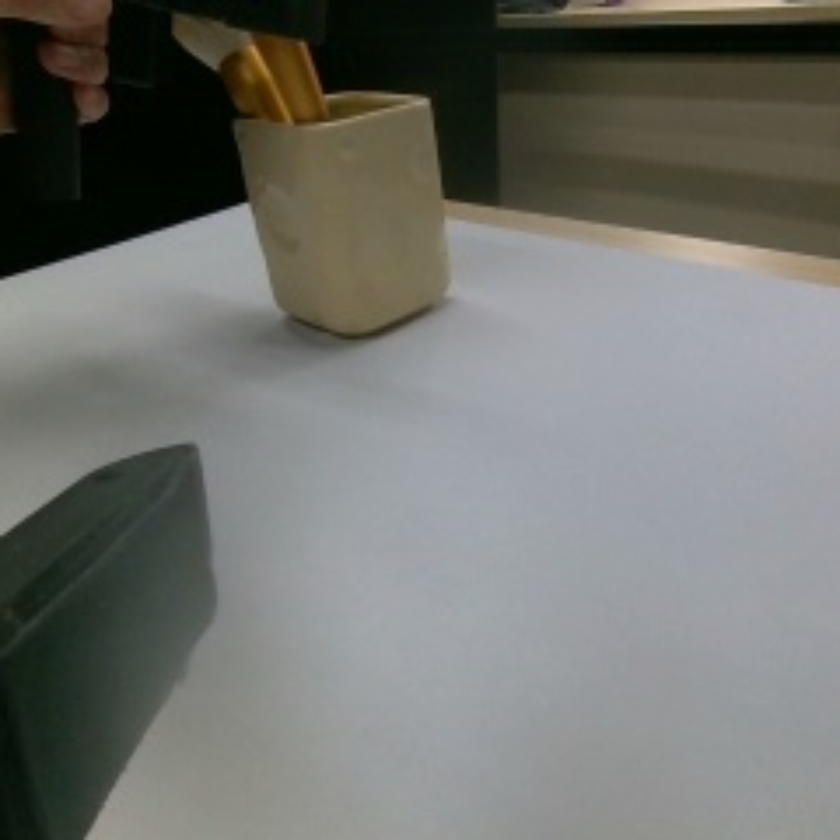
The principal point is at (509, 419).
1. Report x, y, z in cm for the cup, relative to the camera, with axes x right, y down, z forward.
(-7.6, -9.8, 36.1)
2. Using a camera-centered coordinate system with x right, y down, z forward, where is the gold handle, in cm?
(-11.3, -16.9, 36.9)
